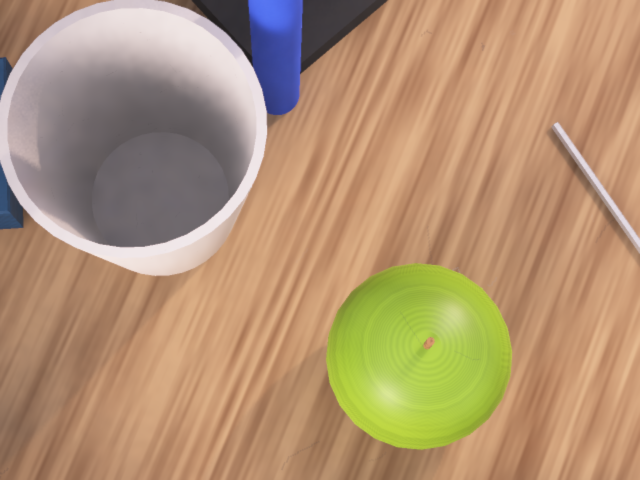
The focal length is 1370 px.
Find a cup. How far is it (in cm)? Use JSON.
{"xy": [134, 133], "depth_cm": 48.7}
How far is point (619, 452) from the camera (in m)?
0.476
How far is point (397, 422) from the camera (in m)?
0.431
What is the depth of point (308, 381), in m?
0.478
